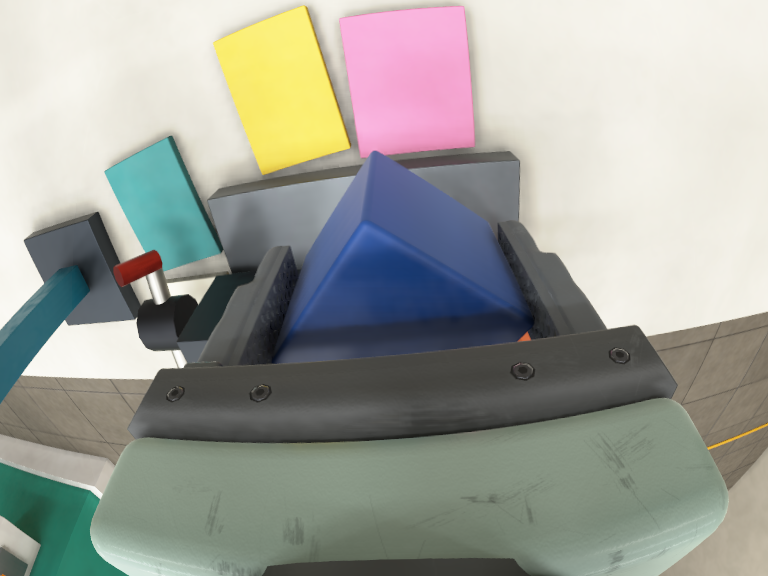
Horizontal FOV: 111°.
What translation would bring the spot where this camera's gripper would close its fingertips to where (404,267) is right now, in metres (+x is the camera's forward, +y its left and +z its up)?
(-0.063, 0.000, -0.009)

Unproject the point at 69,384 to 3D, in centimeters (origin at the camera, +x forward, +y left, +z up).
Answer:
(203.3, 212.0, -65.0)

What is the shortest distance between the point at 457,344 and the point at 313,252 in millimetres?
71

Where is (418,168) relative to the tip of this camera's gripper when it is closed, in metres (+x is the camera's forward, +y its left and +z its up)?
(0.245, -0.032, 0.113)

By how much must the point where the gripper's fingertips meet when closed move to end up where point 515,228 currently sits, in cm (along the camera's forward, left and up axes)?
(-1.8, -4.6, 0.9)

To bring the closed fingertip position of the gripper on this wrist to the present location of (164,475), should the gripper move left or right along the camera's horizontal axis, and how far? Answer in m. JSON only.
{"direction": "left", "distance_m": 0.043}

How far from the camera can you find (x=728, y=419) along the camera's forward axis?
226.4 cm

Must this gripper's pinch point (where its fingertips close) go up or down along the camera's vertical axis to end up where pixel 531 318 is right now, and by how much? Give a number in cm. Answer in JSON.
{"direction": "down", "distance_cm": 2.3}

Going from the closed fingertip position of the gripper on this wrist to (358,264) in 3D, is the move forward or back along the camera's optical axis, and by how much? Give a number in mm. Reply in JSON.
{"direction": "back", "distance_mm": 63}

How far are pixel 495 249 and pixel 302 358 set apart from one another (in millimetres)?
78

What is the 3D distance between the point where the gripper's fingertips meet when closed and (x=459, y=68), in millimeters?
307

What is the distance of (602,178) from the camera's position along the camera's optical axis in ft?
1.456

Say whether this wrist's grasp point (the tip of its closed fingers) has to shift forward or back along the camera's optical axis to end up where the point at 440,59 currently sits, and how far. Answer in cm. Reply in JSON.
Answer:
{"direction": "forward", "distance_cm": 20.1}

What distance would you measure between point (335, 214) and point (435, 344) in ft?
0.219

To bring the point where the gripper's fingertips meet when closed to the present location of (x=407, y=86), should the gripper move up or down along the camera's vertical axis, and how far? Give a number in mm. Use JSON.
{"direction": "up", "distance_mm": 198}

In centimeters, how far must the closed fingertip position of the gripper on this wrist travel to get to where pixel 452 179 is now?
28.0

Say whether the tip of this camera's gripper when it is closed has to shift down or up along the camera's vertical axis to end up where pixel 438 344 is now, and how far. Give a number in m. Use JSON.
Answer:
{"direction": "down", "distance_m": 0.031}

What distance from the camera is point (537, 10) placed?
1.103ft

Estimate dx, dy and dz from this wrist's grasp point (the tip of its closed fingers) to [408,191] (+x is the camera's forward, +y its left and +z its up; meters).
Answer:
(-0.032, -0.004, 0.018)

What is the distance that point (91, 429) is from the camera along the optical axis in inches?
91.59
